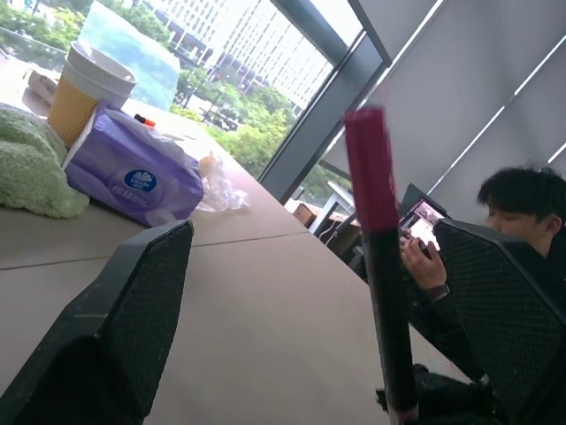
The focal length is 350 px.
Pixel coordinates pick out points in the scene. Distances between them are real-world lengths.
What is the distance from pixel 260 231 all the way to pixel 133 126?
0.798 feet

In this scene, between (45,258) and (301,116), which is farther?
(301,116)

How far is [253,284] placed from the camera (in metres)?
0.387

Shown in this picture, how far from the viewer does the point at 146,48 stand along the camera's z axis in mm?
903

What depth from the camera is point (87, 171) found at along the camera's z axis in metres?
0.296

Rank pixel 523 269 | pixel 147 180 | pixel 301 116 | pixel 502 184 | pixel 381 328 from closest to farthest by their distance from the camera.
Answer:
pixel 523 269 → pixel 381 328 → pixel 147 180 → pixel 502 184 → pixel 301 116

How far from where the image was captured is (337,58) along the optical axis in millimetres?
1230

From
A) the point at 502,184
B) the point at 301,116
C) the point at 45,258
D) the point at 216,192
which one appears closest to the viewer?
the point at 45,258

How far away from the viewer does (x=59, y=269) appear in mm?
239

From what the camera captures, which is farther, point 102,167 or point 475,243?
point 102,167

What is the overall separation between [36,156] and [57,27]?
2.781 ft

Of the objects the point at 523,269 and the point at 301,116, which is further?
the point at 301,116

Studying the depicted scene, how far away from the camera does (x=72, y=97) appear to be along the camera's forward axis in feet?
1.126

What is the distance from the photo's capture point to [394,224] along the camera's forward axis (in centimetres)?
9.5

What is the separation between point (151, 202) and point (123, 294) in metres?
0.279

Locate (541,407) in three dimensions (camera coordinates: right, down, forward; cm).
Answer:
(4.7, 3.4, 6.3)

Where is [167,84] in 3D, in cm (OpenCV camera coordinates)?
(-32.2, -37.1, 96.8)

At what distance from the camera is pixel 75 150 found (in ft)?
0.968

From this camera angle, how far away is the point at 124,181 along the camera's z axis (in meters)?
0.308

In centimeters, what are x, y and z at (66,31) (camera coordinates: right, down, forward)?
(-54.9, -47.4, 87.5)

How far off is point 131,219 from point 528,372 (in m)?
0.332

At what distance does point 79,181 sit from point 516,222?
0.910 meters

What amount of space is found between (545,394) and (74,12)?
1.126 meters
